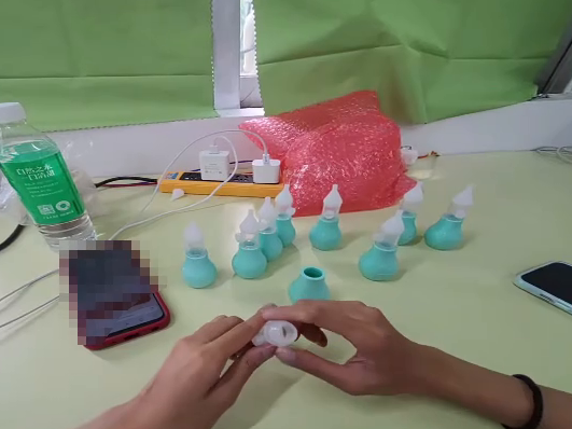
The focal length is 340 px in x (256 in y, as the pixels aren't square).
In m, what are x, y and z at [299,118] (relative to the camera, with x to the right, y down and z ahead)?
(0.018, -0.213, 0.586)

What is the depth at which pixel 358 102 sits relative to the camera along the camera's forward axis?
613mm

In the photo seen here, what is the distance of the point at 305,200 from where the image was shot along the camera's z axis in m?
0.507

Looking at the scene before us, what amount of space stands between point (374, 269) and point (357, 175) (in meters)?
0.208

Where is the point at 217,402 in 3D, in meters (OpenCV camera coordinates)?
(-0.041, 0.148, 0.200)

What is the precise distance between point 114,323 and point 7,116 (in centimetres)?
28.0

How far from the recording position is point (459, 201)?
1.385ft

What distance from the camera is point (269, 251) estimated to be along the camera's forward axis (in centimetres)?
38.9

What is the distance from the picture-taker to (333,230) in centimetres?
42.3

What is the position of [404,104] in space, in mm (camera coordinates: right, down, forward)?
(204, -258, 660)

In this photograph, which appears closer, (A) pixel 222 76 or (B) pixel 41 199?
(B) pixel 41 199

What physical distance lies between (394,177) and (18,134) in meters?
0.515

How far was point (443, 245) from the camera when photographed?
455 millimetres

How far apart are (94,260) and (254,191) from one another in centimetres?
27.4

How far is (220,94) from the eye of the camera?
0.630m

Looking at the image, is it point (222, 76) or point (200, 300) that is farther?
point (222, 76)

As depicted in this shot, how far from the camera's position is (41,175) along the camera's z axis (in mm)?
309

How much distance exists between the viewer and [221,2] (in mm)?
529

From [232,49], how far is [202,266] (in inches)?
20.04

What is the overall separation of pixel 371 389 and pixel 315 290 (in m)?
0.114
